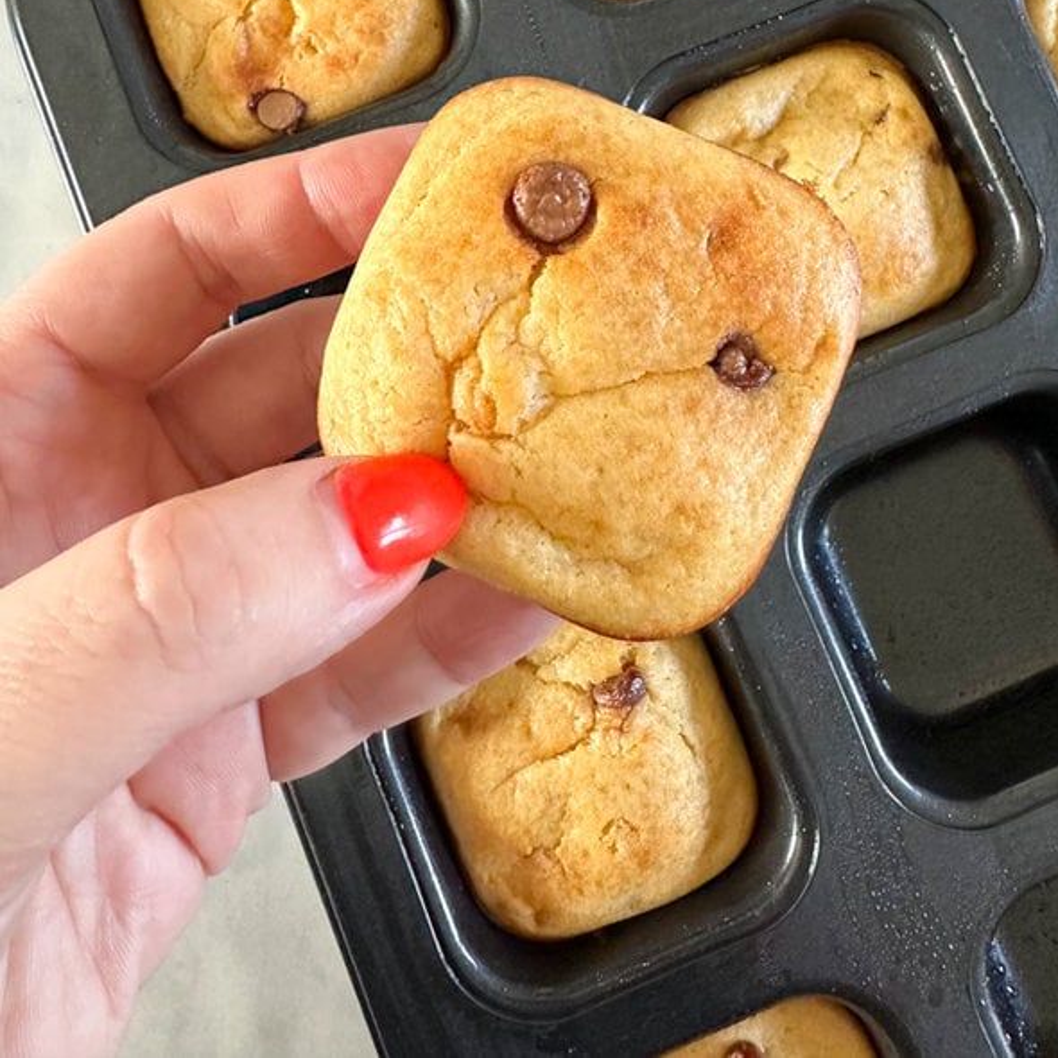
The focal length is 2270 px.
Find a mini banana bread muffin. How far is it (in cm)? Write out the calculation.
Location: (594, 348)
Opposite edges: (449, 106), (745, 585)
Apparent size = √((745 − 449)² + (585 − 106)²) = 563 px
Physical size ≈ 6.2 cm
Depth = focal length × physical size ÷ apparent size = 2270 × 6.2 ÷ 563 = 25.0 cm
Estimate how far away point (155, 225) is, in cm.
32.0
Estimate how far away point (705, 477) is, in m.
0.251
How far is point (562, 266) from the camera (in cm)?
24.7
